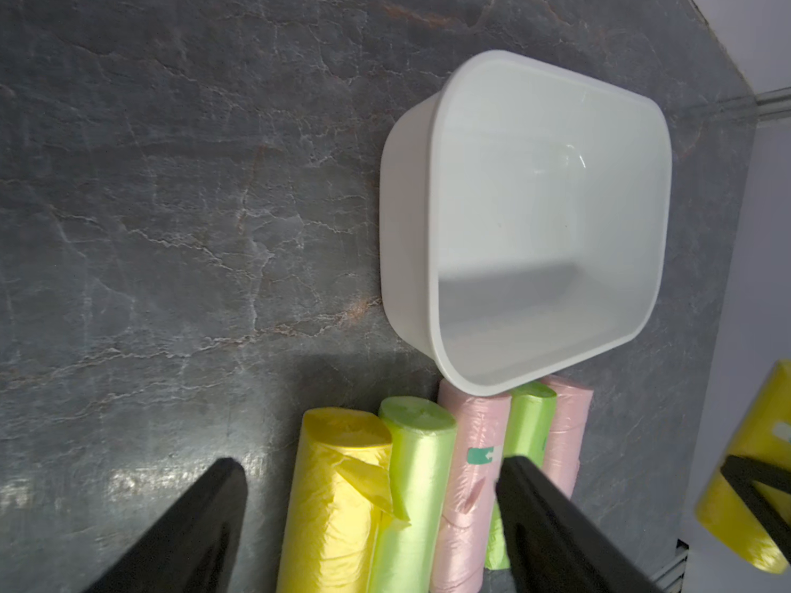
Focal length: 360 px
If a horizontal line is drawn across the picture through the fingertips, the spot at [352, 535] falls below it.
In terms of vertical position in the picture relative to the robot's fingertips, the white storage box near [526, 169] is further up.
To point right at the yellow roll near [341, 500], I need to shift 1.2cm left and 8.7cm down.
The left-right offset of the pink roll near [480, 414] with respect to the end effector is 7.5cm right.
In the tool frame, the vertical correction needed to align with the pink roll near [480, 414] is 9.3cm down.
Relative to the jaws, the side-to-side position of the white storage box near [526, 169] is 12.9cm right.
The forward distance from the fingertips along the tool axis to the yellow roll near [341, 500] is 5.0cm.
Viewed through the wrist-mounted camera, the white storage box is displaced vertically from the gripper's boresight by 2.8cm up.
